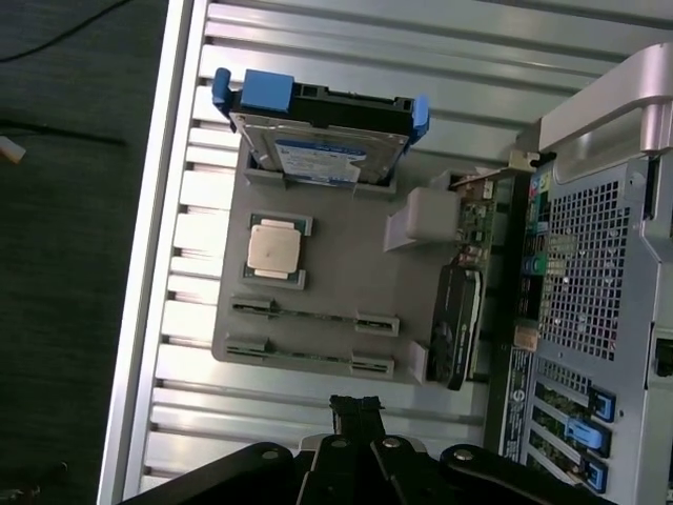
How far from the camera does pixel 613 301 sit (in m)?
0.25

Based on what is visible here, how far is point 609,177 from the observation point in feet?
0.86

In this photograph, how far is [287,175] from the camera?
1.137 ft

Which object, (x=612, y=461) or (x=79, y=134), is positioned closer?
(x=612, y=461)

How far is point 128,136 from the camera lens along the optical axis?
1.22m

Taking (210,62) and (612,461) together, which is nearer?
(612,461)

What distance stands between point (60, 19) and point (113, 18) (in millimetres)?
155

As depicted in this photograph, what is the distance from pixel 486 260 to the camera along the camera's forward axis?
0.30 m

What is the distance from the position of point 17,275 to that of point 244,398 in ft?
3.86

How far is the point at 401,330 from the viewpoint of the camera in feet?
1.22

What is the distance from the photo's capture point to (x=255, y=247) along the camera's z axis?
0.36 m

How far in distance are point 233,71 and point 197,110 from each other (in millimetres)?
51

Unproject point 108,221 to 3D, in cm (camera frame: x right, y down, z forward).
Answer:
(-66.3, -10.5, 120.2)

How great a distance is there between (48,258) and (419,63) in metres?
1.23

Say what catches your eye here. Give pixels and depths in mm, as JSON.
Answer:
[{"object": "computer case", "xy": [605, 264], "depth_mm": 258}, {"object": "processor", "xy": [271, 249], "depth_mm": 357}, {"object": "expansion card", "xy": [457, 327], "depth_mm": 303}, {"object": "hard drive", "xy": [317, 147], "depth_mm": 265}, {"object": "grey holder", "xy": [347, 264], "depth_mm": 371}, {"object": "ram", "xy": [310, 359], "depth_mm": 349}]

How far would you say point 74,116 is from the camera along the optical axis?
121.5 centimetres

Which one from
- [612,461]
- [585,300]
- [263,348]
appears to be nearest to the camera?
[612,461]

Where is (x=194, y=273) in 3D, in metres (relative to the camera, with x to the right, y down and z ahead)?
(-0.129, 0.014, 0.377)
